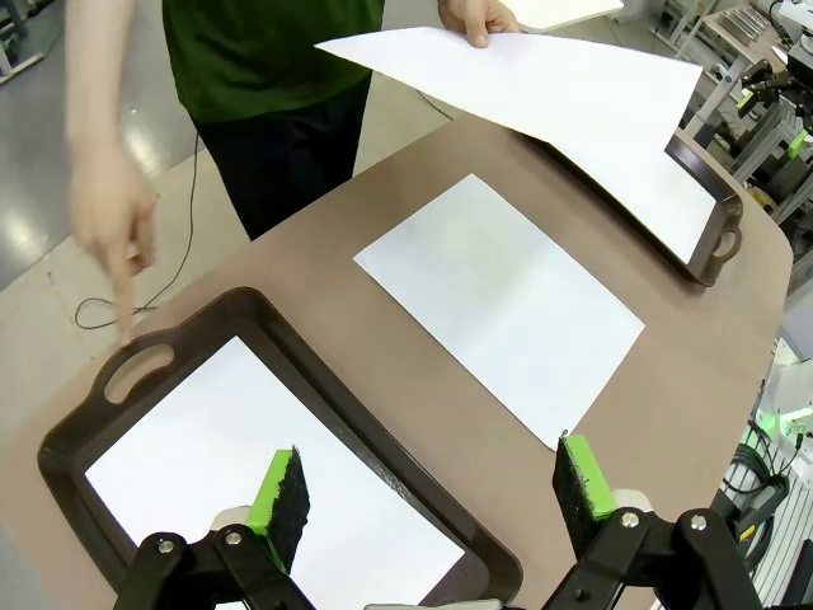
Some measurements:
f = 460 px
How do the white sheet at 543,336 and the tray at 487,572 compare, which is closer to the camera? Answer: The tray is closer to the camera.
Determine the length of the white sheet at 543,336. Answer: About 29.5 centimeters, I think.
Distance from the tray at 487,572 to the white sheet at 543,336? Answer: That's roughly 25.5 centimeters.
